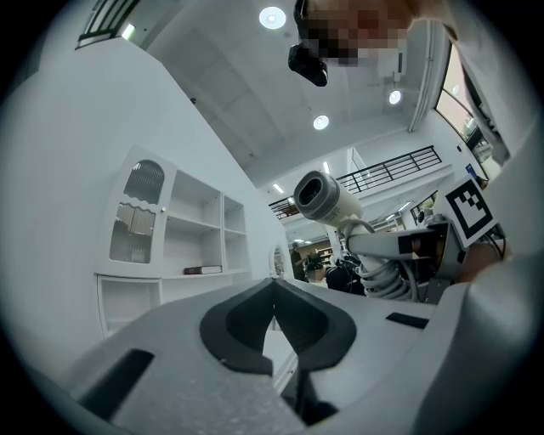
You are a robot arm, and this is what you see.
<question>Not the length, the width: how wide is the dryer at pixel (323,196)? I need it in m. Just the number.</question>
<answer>0.090</answer>
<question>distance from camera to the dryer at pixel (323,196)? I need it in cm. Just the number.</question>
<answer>16.0</answer>
